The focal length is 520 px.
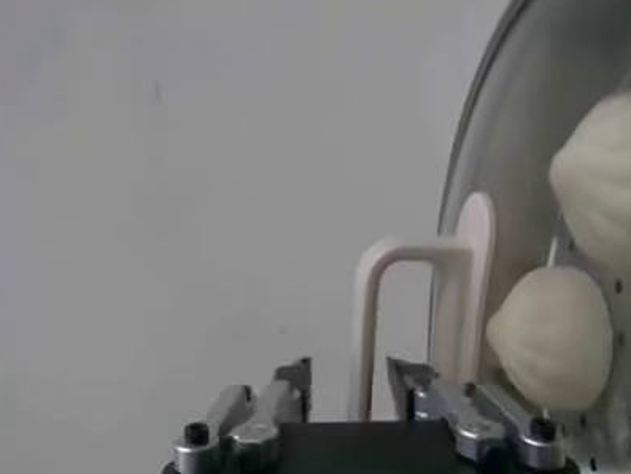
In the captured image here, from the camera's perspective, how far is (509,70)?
0.253 m

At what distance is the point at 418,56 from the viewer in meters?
0.501

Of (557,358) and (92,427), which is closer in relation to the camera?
(557,358)

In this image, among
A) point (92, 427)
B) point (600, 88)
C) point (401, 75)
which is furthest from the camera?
point (92, 427)

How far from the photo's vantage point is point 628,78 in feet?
0.779

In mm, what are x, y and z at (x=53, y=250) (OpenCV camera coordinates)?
(-263, 14, 528)

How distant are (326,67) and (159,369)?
345mm

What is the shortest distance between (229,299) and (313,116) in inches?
7.84

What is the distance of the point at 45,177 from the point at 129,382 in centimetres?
22.3

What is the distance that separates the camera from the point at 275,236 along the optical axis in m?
0.521

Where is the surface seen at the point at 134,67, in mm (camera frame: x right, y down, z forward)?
(-174, -163, 509)

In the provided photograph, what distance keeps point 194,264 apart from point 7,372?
0.752ft

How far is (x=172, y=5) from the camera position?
0.501 meters

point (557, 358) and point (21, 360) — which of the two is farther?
point (21, 360)

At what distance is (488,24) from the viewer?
49.7cm

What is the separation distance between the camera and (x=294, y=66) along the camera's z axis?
0.504 meters

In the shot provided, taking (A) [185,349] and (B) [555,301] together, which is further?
(A) [185,349]

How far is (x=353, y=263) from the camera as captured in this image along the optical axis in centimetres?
52.3

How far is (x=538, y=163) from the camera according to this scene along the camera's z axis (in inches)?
11.23

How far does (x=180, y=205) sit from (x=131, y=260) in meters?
0.074

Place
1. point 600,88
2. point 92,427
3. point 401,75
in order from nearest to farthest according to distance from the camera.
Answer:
point 600,88, point 401,75, point 92,427

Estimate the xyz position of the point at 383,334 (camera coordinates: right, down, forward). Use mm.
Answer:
(70, 100, 530)

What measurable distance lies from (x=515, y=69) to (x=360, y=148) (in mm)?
264
